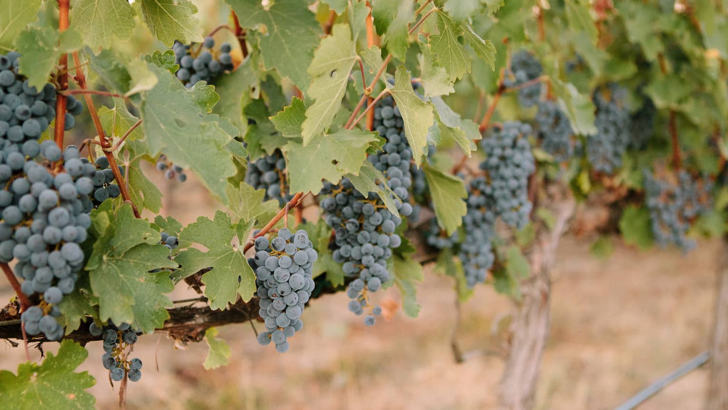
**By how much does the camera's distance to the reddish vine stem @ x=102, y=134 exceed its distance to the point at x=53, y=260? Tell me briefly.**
11.9 centimeters more distance.

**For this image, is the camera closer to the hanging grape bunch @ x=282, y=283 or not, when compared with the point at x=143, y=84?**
no

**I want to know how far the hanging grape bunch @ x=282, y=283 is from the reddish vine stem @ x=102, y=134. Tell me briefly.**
25.4 centimeters or so.

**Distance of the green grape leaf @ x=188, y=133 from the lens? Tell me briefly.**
About 72.4 centimeters from the camera.

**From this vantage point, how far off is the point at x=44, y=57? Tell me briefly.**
69.2 centimeters or so.

